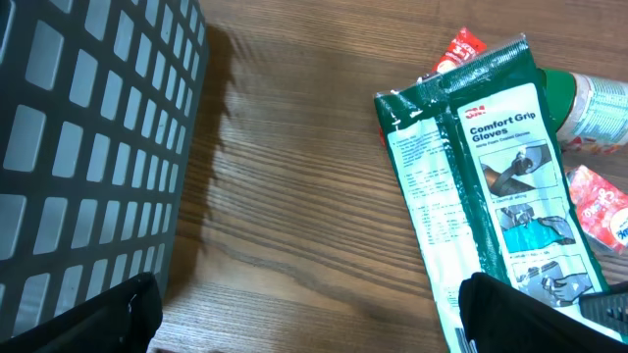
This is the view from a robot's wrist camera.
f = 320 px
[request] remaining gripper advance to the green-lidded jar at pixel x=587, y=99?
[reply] 196 millimeters from the fingertips.
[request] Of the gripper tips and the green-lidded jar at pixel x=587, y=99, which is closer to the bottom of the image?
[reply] The gripper tips are nearer the bottom of the image than the green-lidded jar at pixel x=587, y=99.
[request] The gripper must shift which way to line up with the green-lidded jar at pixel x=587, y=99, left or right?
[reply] I'd say right.
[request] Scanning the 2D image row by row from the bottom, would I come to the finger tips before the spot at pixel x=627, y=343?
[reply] No.
